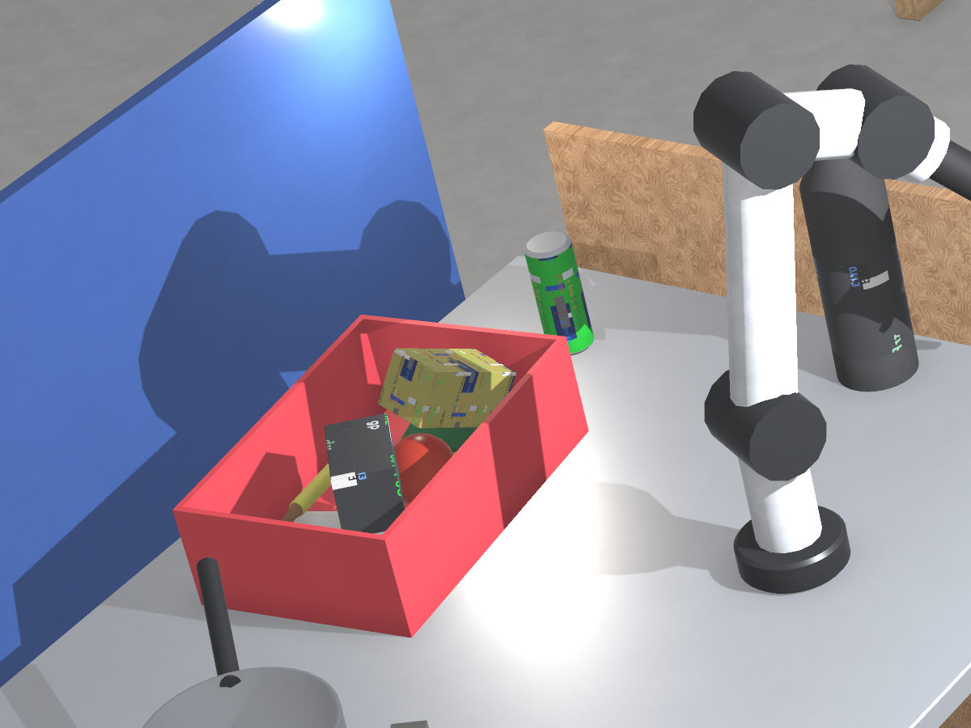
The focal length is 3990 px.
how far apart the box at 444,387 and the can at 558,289 0.26 m
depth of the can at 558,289 4.36 m
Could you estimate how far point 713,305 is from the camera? 4.44 m
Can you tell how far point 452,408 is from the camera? 4.18 m
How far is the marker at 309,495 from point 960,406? 0.68 m
